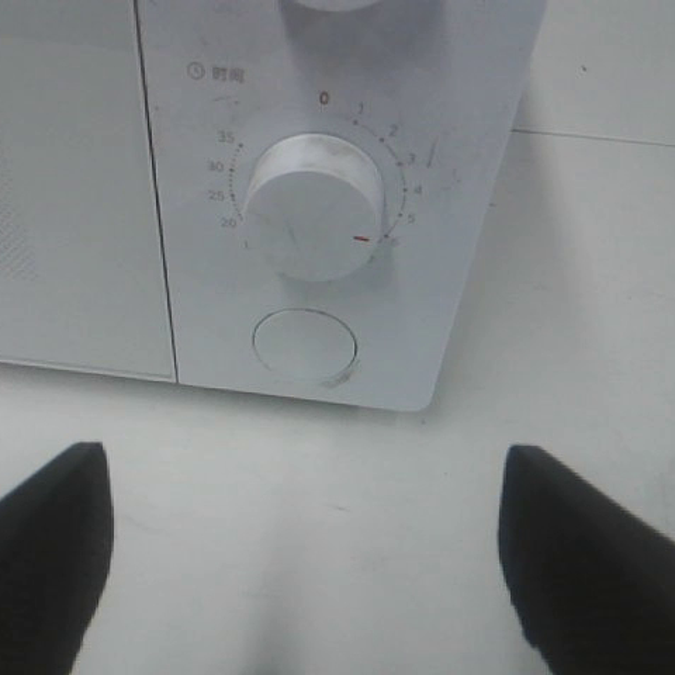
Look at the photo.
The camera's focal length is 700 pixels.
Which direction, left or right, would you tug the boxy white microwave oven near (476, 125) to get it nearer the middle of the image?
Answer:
left
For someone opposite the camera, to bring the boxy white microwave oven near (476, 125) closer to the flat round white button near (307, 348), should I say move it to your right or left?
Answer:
right
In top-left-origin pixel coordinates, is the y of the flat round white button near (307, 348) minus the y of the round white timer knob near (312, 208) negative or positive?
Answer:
positive
